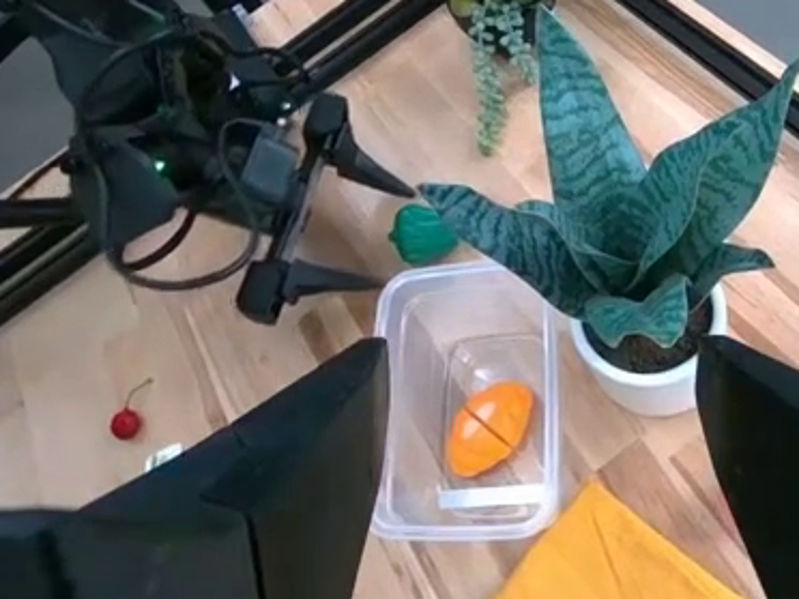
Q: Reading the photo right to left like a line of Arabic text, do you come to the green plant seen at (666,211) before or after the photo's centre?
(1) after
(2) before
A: (2)
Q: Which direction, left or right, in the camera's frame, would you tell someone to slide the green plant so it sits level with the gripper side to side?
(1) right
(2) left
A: (2)
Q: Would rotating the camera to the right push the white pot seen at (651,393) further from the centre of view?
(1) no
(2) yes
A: (1)
